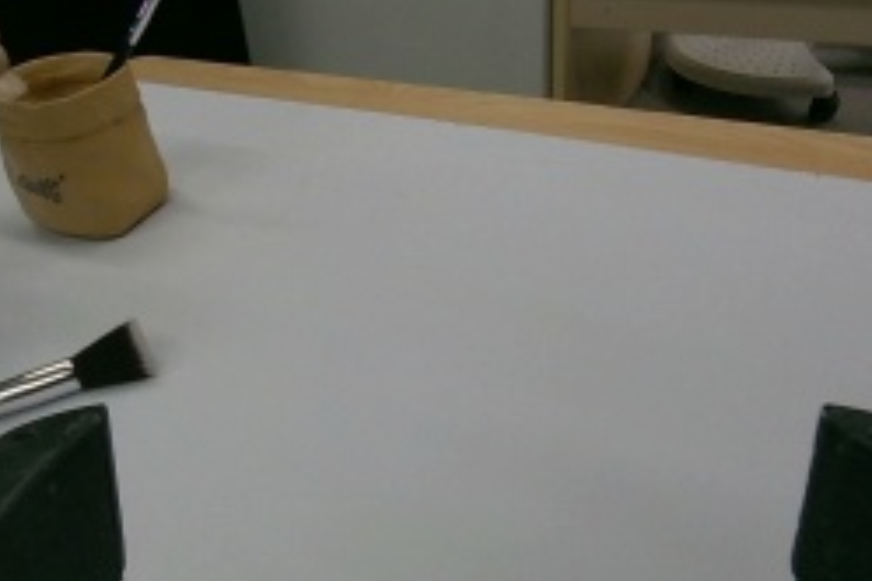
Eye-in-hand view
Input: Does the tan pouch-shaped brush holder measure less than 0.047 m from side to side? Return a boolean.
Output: false
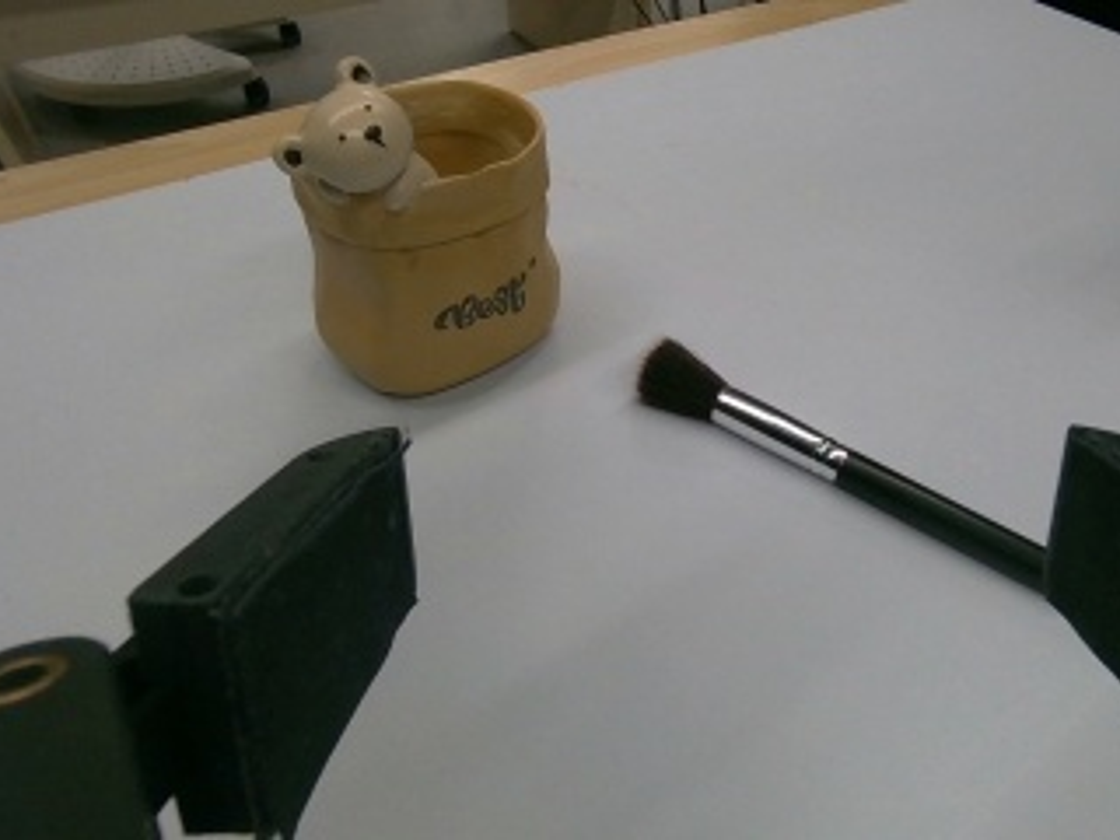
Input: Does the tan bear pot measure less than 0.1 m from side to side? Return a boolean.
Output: true
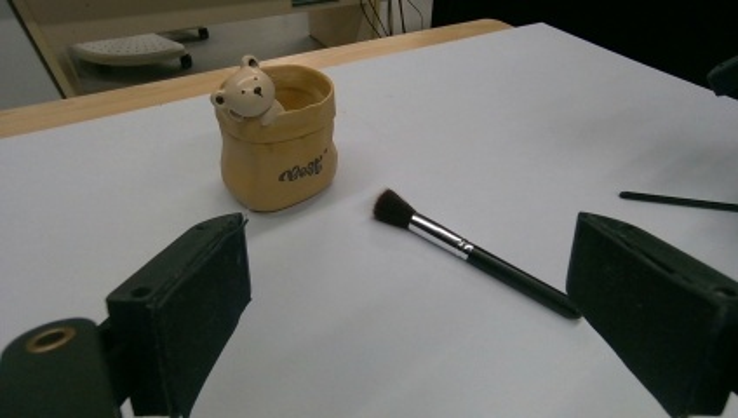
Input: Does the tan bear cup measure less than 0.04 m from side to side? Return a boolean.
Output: false
